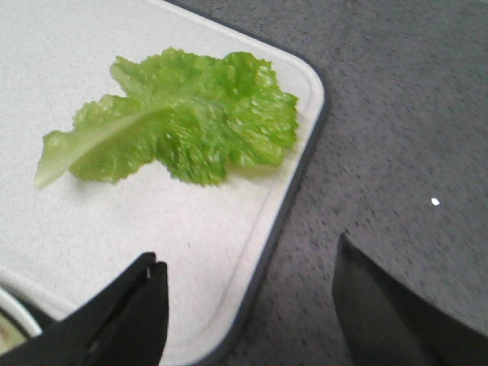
Prompt: For the fingertips to meet the lettuce seen at x=183, y=125, what sideways, vertical and forward/back shift is required? Give it in m. Positive means left and up and forward.
Response: +0.040, +0.017, +0.132

